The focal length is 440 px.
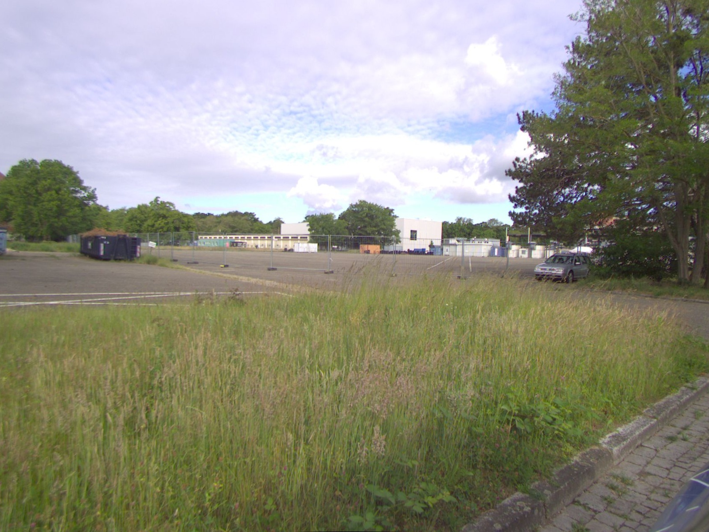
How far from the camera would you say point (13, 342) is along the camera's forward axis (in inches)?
175

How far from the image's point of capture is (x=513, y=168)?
2760cm

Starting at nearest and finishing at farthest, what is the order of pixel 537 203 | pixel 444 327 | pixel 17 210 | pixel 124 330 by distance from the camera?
pixel 124 330 → pixel 444 327 → pixel 537 203 → pixel 17 210

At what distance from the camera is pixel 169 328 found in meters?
4.84

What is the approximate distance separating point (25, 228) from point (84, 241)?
43321 mm

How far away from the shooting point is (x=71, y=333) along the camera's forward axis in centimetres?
478

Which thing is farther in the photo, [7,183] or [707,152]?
[7,183]

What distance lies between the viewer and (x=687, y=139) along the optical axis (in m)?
14.4

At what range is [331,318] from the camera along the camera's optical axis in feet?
18.8

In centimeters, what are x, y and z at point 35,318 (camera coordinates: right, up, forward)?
(-378, -60, 519)

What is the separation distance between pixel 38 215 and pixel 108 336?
71.3 metres

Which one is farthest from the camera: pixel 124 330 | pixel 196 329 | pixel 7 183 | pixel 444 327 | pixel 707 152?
pixel 7 183

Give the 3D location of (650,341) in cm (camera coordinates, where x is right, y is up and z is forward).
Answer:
(394, -96, 590)

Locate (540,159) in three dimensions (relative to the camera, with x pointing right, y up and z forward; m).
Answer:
(9.69, 5.34, 22.91)

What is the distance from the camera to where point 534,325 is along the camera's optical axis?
5.14 meters

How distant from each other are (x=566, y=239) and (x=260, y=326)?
25.2m

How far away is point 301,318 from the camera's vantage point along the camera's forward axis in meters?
6.06

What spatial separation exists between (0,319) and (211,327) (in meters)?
2.38

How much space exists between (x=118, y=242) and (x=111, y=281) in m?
17.0

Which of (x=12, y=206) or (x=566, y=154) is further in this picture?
(x=12, y=206)

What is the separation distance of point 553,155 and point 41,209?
222ft

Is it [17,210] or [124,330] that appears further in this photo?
[17,210]

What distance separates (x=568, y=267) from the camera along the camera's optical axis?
71.6 ft
